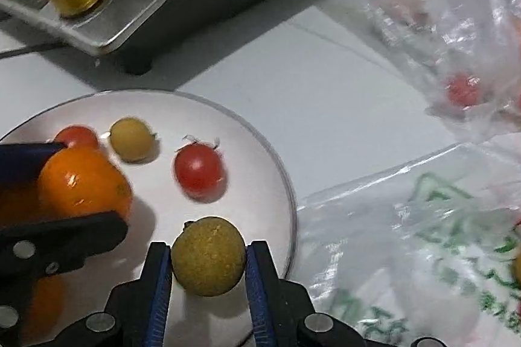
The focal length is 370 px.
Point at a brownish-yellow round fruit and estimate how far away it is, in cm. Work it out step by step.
Position in the image: (210, 248)
Endpoints: (208, 216), (208, 296)
Span in the image = 296 - 216 = 80 px
Physical span: about 2.6 cm
Distance from the camera = focal length * physical span / span in the image = 370 * 2.6 / 80 = 12.0 cm
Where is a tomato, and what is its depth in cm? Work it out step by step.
Position in the image: (197, 166)
Endpoints: (185, 146), (214, 196)
Span in the image = sqrt((214 - 185)^2 + (196 - 146)^2) = 58 px
Physical span: about 2.9 cm
Distance from the camera = focal length * physical span / span in the image = 370 * 2.9 / 58 = 18.5 cm
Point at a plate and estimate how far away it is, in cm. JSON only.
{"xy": [204, 330], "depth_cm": 13.7}
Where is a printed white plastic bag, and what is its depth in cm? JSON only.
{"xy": [409, 254], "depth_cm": 16.7}
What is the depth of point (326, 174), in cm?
21.3
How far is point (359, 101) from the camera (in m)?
0.259
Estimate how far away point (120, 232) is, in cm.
14.4
